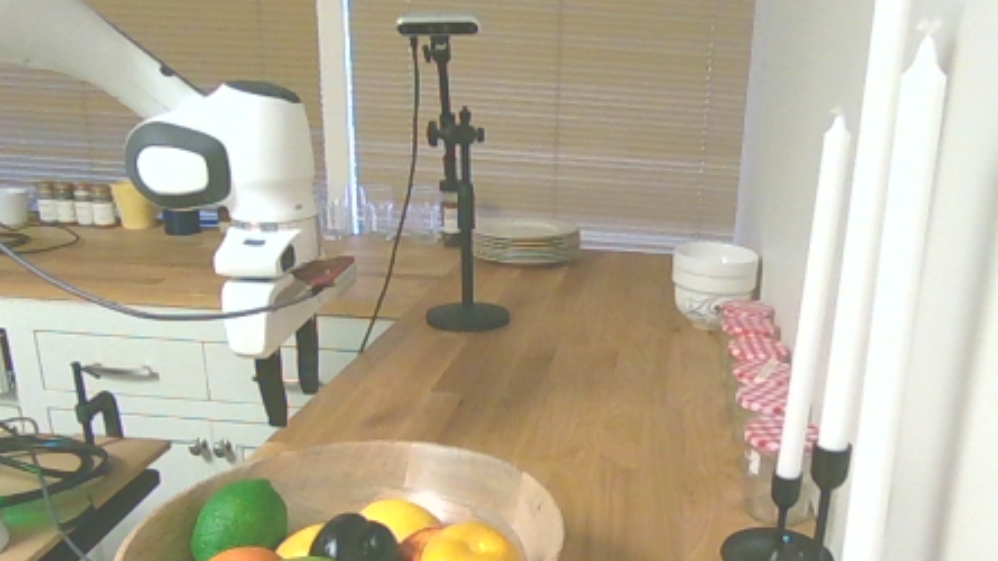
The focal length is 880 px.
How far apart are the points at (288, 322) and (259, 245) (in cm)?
9.1
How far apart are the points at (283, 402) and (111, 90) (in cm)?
37.9
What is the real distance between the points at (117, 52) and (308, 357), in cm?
37.2
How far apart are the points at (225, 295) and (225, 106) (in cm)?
17.9
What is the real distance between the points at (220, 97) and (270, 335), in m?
0.232
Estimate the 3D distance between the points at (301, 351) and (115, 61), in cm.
35.6
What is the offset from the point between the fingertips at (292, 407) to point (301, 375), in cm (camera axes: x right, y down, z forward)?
0.0, -3.5, 3.0
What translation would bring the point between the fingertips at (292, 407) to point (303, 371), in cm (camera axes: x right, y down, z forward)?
0.3, -4.0, 2.8
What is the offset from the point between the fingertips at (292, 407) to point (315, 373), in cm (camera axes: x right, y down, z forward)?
1.5, -3.7, 3.1
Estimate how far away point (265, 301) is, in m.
0.848
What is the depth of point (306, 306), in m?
0.964
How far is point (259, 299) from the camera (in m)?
0.846
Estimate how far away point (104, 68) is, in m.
0.921
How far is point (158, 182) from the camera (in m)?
0.849
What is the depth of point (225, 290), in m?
0.848
